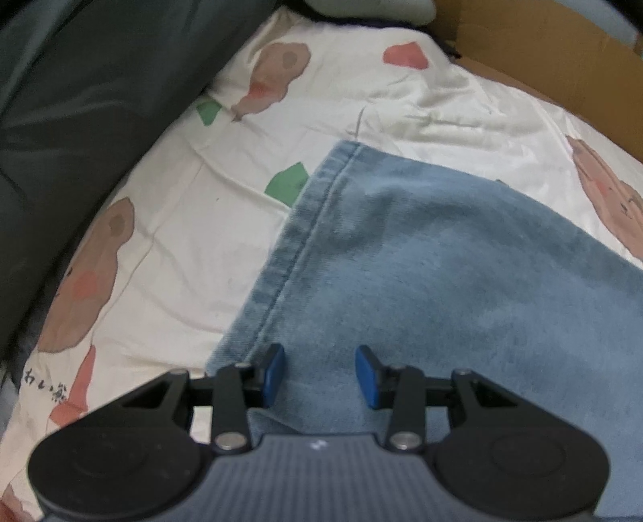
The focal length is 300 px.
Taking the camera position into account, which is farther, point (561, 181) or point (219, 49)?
point (219, 49)

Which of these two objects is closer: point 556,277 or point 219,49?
point 556,277

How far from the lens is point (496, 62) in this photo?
40.8 cm

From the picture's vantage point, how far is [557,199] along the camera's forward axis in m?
0.250

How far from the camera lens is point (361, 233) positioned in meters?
0.190

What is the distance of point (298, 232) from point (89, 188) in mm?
294

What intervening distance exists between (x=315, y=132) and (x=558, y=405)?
33.7cm

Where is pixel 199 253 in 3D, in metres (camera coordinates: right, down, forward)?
(-0.105, -0.025, 0.247)

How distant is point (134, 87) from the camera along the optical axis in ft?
0.822

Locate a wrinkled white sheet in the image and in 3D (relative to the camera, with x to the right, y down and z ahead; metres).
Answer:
(225, 249), at (-0.080, -0.028, 0.244)

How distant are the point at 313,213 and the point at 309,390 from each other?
108mm

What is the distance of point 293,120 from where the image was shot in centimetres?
29.8

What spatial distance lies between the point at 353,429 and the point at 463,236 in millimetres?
147

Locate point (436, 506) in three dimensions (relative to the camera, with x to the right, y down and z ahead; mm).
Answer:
(21, 40, 39)

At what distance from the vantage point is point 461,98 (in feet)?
1.043

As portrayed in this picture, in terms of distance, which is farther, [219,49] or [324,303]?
[219,49]

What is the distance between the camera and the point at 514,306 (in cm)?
18.0

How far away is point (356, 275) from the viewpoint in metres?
0.182
